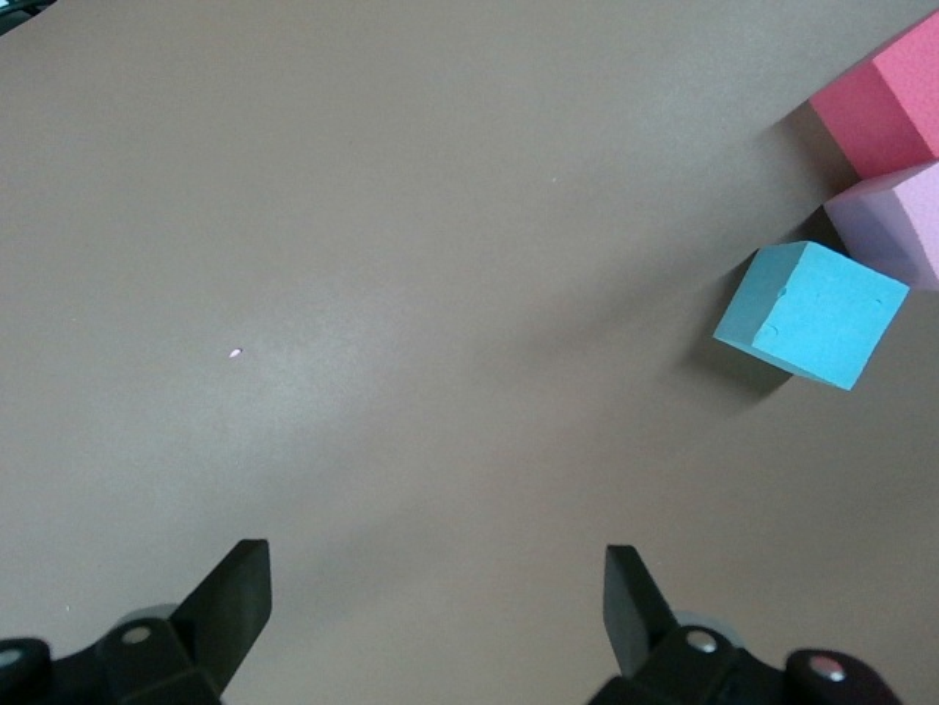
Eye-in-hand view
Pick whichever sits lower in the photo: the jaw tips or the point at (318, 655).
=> The point at (318, 655).
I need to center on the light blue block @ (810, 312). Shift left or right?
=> Right.
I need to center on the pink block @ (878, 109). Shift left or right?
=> Right.
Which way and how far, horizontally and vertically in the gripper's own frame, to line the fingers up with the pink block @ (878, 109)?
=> Right 22.1 cm; up 18.0 cm.
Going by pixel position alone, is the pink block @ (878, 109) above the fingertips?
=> Yes.
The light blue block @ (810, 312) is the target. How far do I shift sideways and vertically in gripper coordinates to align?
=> Right 18.7 cm; up 7.5 cm.
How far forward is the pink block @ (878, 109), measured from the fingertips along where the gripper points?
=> 14.7 cm.
